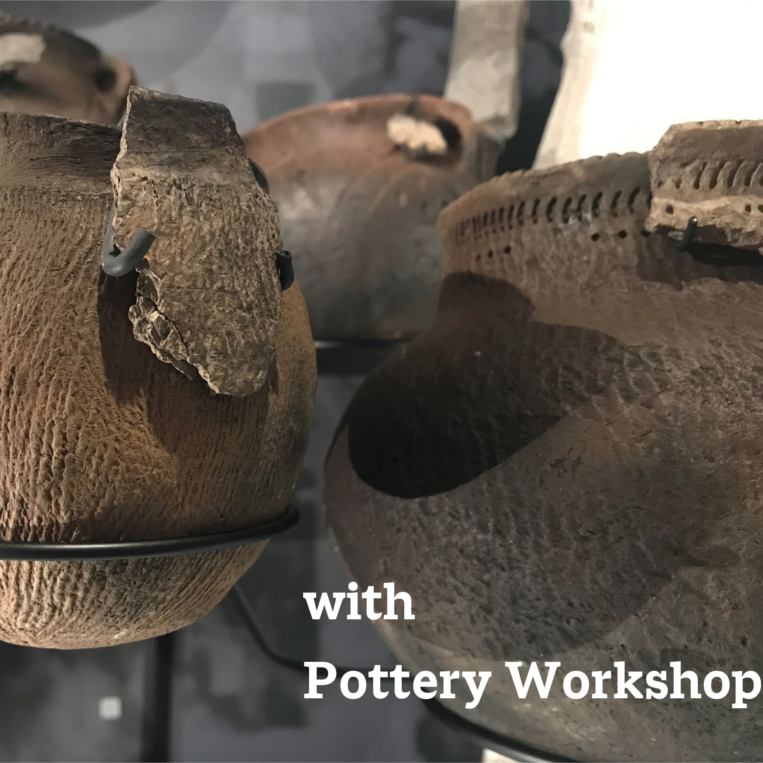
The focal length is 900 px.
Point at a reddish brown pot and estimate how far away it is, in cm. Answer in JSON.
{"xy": [366, 208], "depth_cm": 66.6}
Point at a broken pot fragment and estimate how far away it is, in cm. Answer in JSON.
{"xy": [200, 242], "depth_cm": 36.5}
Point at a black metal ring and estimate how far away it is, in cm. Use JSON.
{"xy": [56, 550], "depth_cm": 35.2}
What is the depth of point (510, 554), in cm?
41.7
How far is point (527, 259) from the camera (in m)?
0.486
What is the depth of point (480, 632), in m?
0.432
